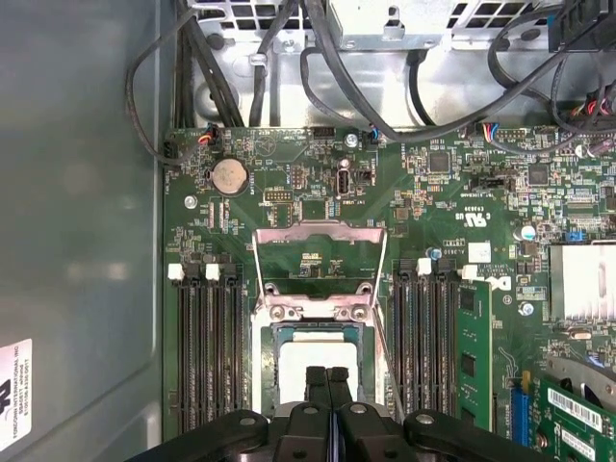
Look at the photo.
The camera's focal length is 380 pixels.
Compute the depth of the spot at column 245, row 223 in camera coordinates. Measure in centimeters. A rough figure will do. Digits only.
22
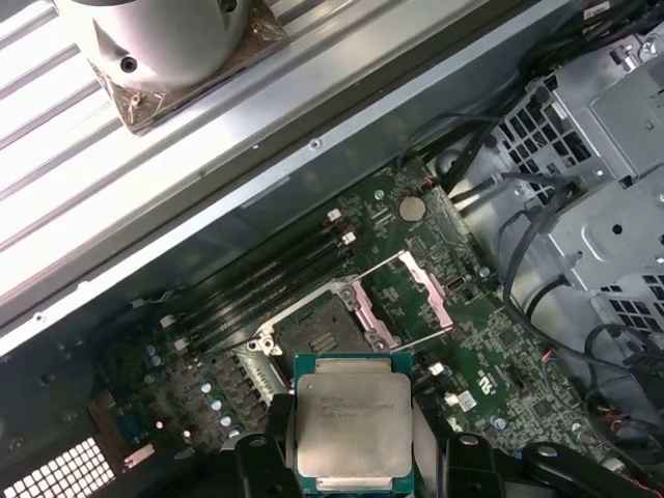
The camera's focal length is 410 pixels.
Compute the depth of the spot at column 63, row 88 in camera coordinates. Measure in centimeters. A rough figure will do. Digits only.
36
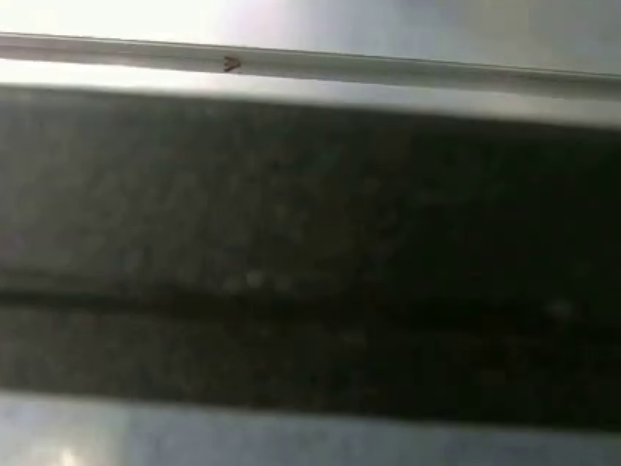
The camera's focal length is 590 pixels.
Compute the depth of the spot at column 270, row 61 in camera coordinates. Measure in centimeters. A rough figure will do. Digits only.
21
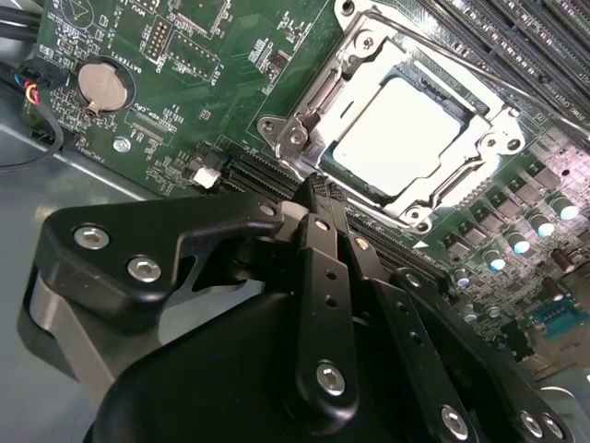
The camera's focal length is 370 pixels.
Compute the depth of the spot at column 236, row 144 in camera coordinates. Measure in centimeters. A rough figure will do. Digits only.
17
